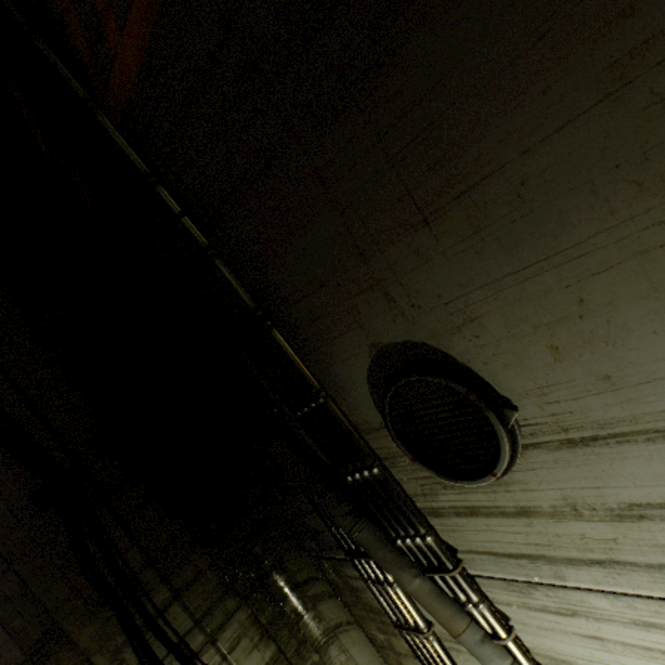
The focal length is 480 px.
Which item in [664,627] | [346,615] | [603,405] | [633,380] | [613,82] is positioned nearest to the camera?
[613,82]

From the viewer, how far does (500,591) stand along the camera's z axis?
3.12 metres

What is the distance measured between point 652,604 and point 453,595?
1305 mm

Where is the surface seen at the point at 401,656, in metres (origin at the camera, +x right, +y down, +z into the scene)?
(0.72, 3.36, 4.65)

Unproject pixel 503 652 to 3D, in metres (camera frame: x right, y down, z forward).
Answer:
(1.20, 2.24, 3.14)

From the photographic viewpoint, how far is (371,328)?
108 inches

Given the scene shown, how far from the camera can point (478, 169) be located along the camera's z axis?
195 centimetres

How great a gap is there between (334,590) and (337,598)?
0.13 meters

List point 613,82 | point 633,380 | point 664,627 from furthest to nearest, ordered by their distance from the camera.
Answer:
point 664,627
point 633,380
point 613,82

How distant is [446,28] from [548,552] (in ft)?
8.76

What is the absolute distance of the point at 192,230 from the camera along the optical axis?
3.18 meters

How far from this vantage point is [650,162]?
1588 mm

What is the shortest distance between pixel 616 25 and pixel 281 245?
1.85 m

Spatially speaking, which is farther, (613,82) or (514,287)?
(514,287)

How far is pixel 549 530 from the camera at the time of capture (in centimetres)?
259

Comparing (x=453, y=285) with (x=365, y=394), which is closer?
(x=453, y=285)

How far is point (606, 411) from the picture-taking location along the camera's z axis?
81.3 inches

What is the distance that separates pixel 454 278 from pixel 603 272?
0.62 metres

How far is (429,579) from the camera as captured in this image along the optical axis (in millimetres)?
3318

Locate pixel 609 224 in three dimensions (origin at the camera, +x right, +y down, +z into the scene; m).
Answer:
(1.00, -0.38, 1.74)

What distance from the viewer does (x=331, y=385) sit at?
3.22 meters

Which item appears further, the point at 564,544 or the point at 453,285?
the point at 564,544

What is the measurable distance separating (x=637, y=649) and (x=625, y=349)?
6.44ft
